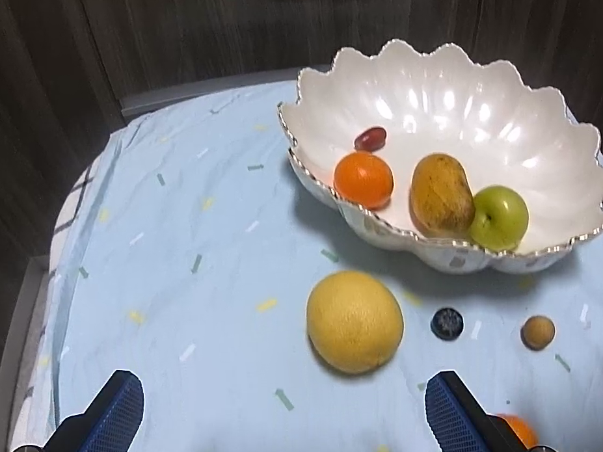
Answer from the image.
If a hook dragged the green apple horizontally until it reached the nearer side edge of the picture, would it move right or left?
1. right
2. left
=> 1.
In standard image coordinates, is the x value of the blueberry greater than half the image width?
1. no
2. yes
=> 2.
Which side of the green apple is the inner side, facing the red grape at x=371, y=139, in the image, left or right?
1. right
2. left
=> 2.
